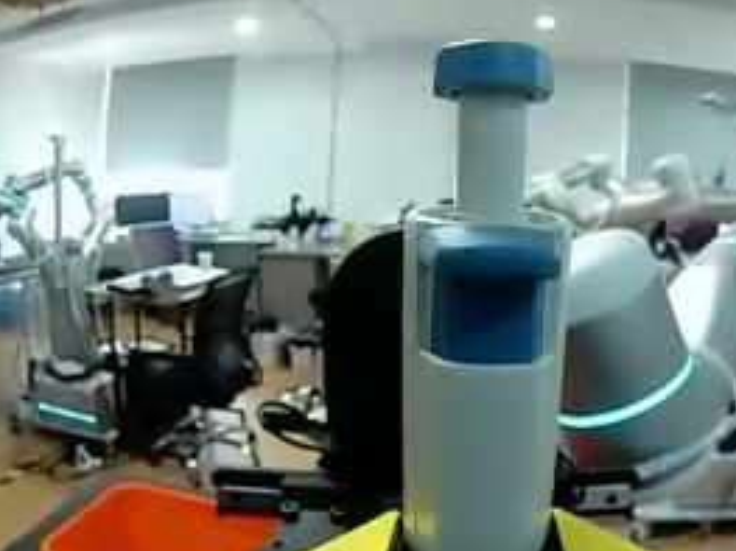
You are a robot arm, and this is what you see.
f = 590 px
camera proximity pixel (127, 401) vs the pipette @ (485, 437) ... the pipette @ (485, 437)
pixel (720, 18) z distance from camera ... 3.2 metres
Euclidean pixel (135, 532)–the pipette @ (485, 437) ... 0.6 metres
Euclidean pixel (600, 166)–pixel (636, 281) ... 2.4 metres
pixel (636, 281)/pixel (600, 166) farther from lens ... pixel (600, 166)
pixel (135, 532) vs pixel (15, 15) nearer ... pixel (135, 532)
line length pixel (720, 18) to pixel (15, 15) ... 5.2 metres
